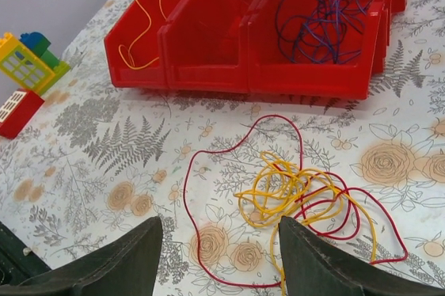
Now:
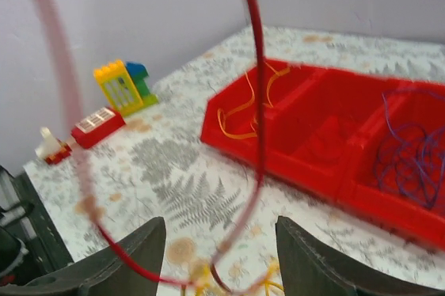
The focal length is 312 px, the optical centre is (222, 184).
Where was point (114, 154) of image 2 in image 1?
[39, 133]
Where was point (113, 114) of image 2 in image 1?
[25, 93]
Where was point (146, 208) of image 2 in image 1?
[81, 170]
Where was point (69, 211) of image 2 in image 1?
[9, 202]
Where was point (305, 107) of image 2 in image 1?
[201, 11]
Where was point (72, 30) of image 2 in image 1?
out of view
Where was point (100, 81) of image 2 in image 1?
out of view
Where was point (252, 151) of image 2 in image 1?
[161, 74]
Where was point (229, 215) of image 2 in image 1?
[159, 146]
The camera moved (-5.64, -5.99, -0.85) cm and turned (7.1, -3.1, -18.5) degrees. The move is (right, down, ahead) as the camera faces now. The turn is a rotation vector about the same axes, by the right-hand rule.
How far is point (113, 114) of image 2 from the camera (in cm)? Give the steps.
In image 1: (25, 93)
Lens distortion: small
Without the rotation = (25, 93) rotated by (-7.1, 3.1, 18.5) degrees = (84, 84)
Parallax in y = 84 - 114 = -30 px
Pixels from centre = 84 - 184 = -100 px
Depth = (focal length * move down - pixels from centre * move ahead) / parallax = (312 * (-5.99) - (-100) * (-0.85)) / (-30) = (-1868.88 - 85) / (-30) = -1953.88 / (-30) = 65.1 cm
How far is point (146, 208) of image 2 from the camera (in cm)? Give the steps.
In image 1: (81, 170)
Lens distortion: small
Without the rotation = (81, 170) rotated by (-7.1, 3.1, 18.5) degrees = (107, 168)
Parallax in y = 168 - 208 = -40 px
Pixels from centre = 168 - 184 = -16 px
Depth = (focal length * move down - pixels from centre * move ahead) / parallax = (312 * (-5.99) - (-16) * (-0.85)) / (-40) = (-1868.88 - 13.6) / (-40) = -1882.48 / (-40) = 47.1 cm
